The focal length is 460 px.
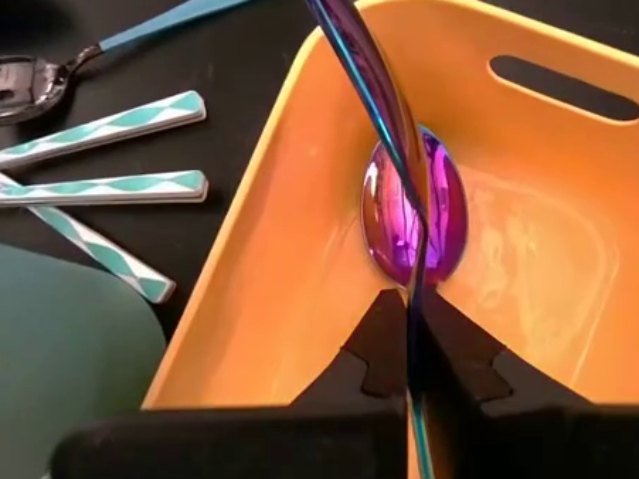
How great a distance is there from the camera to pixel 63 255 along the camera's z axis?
0.214 meters

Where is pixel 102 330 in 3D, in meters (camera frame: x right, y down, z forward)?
(-0.068, 0.029, 0.150)

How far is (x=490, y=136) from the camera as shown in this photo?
0.174 meters

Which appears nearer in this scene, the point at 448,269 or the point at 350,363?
the point at 350,363

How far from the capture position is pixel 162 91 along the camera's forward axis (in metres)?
0.220

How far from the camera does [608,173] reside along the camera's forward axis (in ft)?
0.523

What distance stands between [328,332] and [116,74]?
0.156m

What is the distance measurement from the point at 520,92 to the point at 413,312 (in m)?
0.092

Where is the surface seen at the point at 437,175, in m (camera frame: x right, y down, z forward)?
(0.043, -0.023, 0.165)

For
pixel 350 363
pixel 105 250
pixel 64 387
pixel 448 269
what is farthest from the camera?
pixel 105 250

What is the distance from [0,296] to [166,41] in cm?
15.5

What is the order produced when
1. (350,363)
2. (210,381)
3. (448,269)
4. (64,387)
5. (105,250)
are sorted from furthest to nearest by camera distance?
(105,250) → (448,269) → (210,381) → (64,387) → (350,363)

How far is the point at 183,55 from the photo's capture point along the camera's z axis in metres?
0.221

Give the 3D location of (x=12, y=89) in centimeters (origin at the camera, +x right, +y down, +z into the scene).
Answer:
(-13.6, -6.6, 21.6)

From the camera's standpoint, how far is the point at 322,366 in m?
0.189

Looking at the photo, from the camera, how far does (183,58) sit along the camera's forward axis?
221 millimetres

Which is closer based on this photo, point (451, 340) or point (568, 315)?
point (451, 340)

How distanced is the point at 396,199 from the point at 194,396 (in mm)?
93

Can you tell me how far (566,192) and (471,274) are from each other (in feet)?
0.165

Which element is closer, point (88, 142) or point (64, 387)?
point (64, 387)

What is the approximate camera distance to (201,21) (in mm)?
222

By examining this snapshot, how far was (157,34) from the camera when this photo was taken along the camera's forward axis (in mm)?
225

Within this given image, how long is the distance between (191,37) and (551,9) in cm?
16.5
